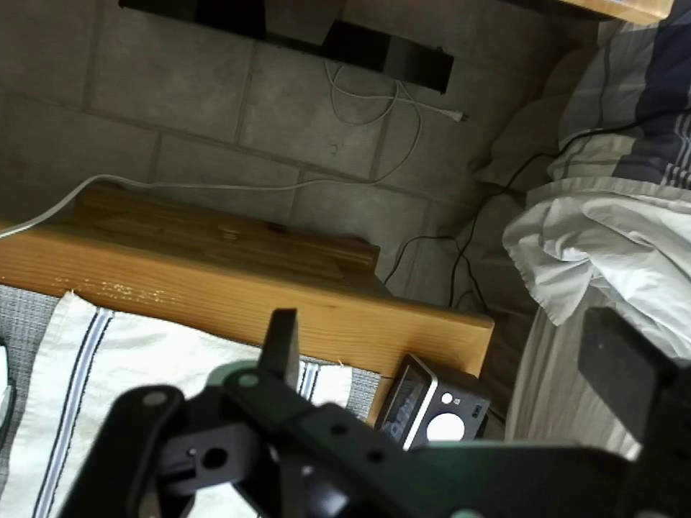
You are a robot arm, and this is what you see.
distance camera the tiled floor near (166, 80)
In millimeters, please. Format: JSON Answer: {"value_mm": 1100}
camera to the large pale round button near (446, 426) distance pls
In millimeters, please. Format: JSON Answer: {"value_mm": 537}
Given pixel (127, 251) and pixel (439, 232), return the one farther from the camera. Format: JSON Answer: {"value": "pixel (439, 232)"}
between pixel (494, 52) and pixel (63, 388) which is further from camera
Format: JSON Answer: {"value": "pixel (494, 52)"}
